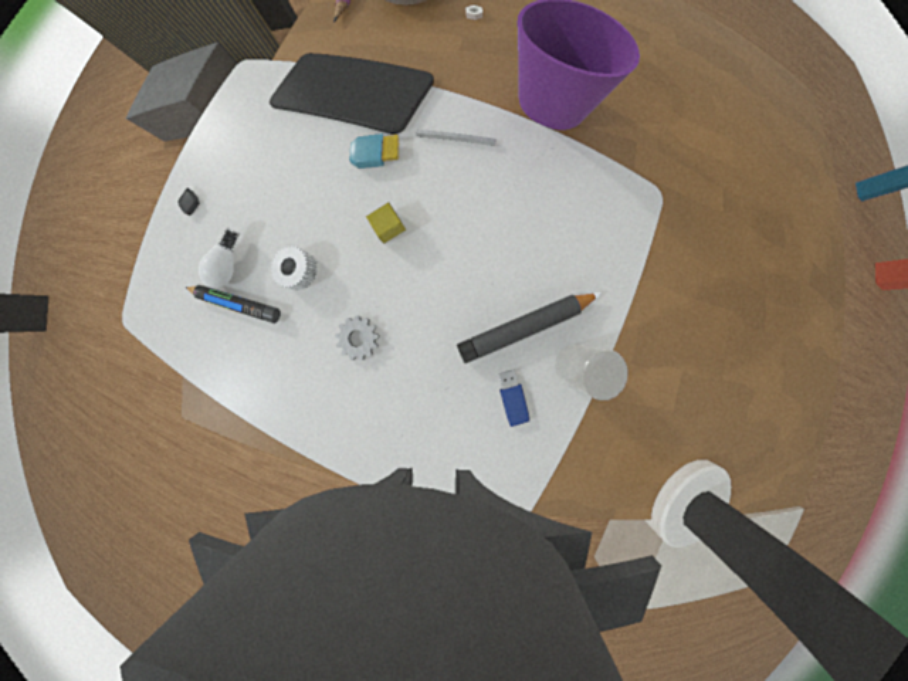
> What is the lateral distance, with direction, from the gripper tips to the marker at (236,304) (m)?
0.174 meters to the left
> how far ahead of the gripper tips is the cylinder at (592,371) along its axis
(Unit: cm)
4.6 centimeters
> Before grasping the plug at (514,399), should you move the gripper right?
yes
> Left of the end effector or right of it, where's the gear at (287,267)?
left
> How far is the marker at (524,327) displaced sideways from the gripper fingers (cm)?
5.7 centimeters to the right
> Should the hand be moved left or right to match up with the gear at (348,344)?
left
